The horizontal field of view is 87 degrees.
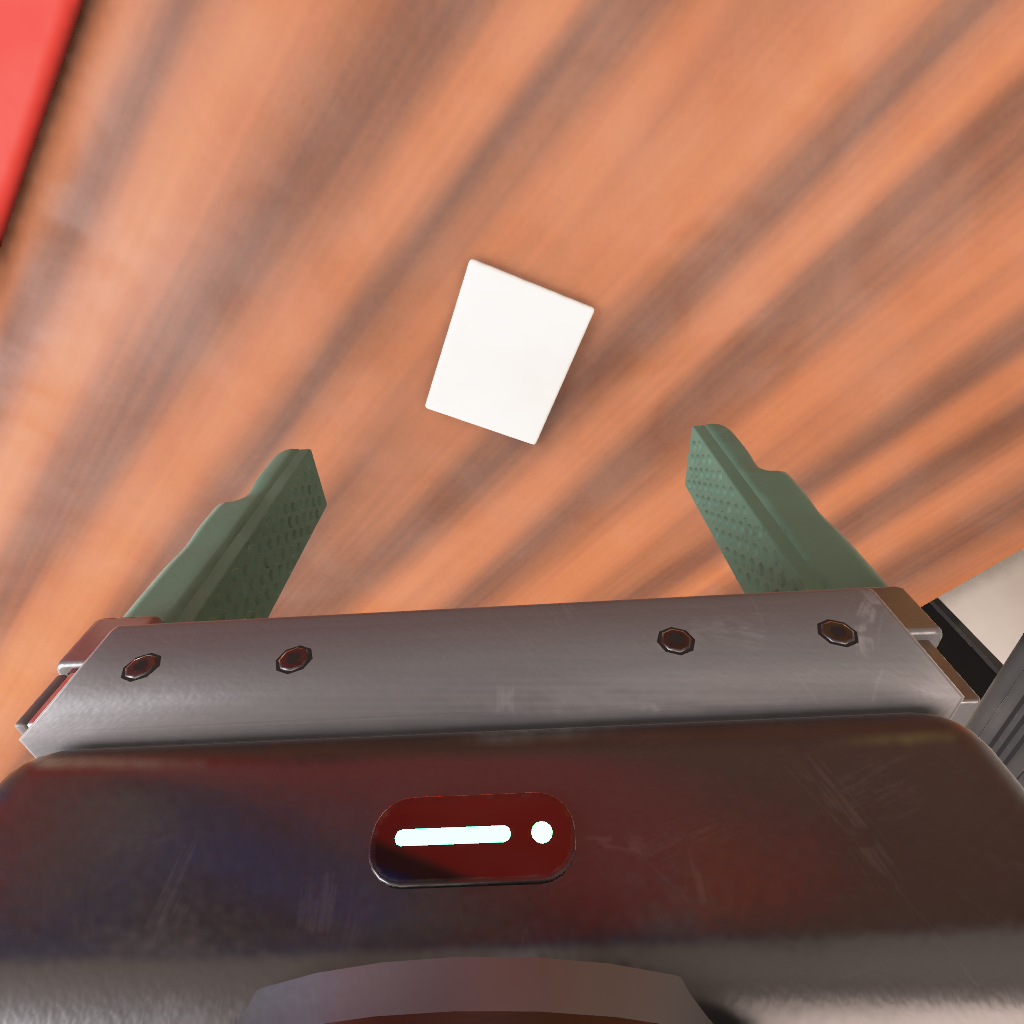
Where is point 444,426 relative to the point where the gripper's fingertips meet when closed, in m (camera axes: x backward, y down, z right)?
(-0.066, -0.022, -0.026)

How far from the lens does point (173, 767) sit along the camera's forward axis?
0.194 ft

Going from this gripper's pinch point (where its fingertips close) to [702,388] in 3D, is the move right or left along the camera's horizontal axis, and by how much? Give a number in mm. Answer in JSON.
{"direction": "right", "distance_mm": 80}

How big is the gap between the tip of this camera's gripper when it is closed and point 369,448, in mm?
93

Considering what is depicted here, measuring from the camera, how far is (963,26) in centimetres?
16.0

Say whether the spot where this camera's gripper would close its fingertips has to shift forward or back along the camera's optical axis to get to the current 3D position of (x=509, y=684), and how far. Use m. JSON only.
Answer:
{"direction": "back", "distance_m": 0.097}

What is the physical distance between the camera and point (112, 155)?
0.176 meters

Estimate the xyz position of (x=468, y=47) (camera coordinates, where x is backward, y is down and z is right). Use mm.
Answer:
(-162, -139, -13)

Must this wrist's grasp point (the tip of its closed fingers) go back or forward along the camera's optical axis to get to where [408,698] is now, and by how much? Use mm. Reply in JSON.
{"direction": "back", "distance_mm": 98}

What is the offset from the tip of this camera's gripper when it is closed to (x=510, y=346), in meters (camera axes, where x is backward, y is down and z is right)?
(-0.044, -0.050, 0.002)

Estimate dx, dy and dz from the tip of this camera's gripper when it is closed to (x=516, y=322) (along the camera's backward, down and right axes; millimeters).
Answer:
(-40, -57, 5)

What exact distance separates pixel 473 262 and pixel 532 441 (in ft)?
0.240

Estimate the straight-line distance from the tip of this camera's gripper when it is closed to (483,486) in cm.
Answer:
8.3

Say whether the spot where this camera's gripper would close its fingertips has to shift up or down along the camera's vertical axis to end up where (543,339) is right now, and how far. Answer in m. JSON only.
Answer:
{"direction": "up", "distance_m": 0.052}

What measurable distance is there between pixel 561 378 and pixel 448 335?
47mm

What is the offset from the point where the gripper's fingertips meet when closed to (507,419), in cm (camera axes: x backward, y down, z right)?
(-6.1, -2.5, 0.1)

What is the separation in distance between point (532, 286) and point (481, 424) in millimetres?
57

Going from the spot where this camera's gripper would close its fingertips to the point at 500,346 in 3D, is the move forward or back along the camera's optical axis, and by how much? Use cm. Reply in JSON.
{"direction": "forward", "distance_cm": 4.4}

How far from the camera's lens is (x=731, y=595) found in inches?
3.05

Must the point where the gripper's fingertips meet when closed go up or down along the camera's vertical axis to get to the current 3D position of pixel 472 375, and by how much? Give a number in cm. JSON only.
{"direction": "up", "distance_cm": 4.0}
